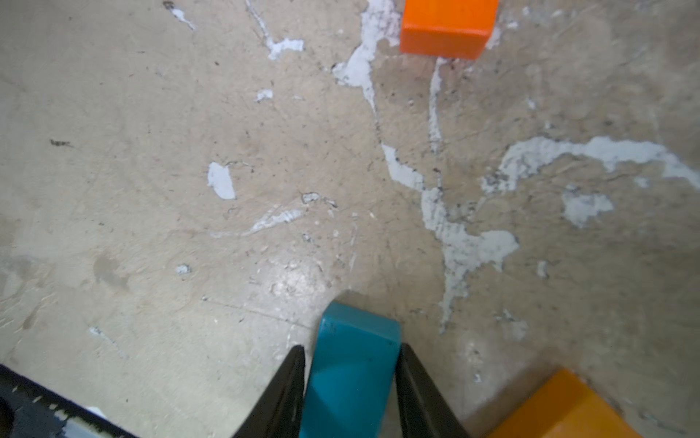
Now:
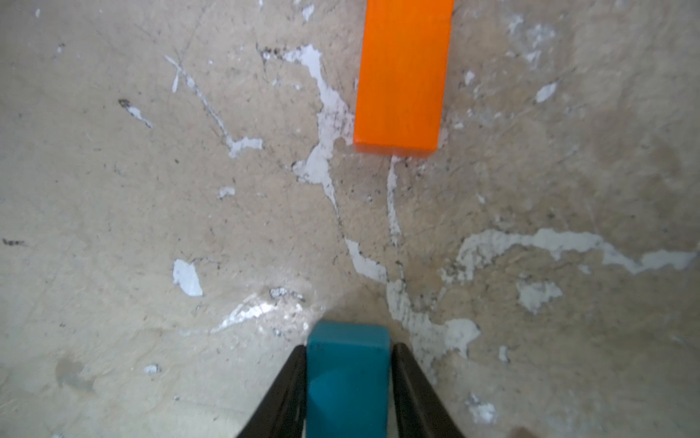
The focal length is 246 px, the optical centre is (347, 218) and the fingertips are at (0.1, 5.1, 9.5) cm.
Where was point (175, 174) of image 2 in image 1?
[214, 77]
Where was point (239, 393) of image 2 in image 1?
[265, 296]
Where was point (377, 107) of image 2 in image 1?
out of view
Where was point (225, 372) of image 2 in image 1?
[253, 275]
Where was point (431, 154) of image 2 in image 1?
[480, 55]
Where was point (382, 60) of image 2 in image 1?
out of view
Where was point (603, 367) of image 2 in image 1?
[653, 288]
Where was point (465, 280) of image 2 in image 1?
[506, 189]
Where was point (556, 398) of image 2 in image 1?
[597, 317]
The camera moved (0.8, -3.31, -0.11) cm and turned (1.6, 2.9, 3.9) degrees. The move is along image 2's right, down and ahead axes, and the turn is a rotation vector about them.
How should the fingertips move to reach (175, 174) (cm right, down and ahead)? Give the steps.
Same point in image 1: (214, 77)
Lens distortion: small
Without the rotation = (214, 77) rotated by (-1.6, -2.9, -3.9) degrees = (190, 92)
Disparity in y = 92 − 174 = -82 px
Pixels from centre = 92 − 218 = -126 px
Depth = (focal length × move down − pixels from centre × move ahead) ÷ disparity = (246 × (-3.31) − (-126) × (-0.11)) ÷ (-82) = (-814.26 − 13.86) ÷ (-82) = -828.12 ÷ (-82) = 10.1 cm
Right of the camera = (x − centre x) × depth ÷ focal length = (175 − 347) × 10.1 ÷ 246 = -7.1 cm
Down from the camera = (y − centre y) × depth ÷ focal length = (174 − 218) × 10.1 ÷ 246 = -1.8 cm
Offset = (right, down, depth) − fingertips = (-7.1, -1.8, 10.1) − (0.1, 5.1, 9.5) = (-7.2, -6.9, 0.6) cm
Between the fingers? no
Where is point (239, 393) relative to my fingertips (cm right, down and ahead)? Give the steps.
Same point in image 1: (265, 296)
Lens distortion: small
Without the rotation = (265, 296) rotated by (-1.6, -2.9, -3.9) degrees = (256, 311)
Disparity in y = 311 − 393 = -82 px
Pixels from centre = 311 − 218 = 93 px
Depth = (focal length × move down − pixels from centre × move ahead) ÷ disparity = (246 × (-3.31) − 93 × (-0.11)) ÷ (-82) = (-814.26 − (-10.23)) ÷ (-82) = -804.03 ÷ (-82) = 9.8 cm
Right of the camera ≈ -4.3 cm
Down from the camera ≈ 6.5 cm
Offset = (right, down, depth) − fingertips = (-4.3, 6.5, 9.8) − (0.1, 5.1, 9.5) = (-4.4, 1.4, 0.3) cm
Between the fingers? maybe
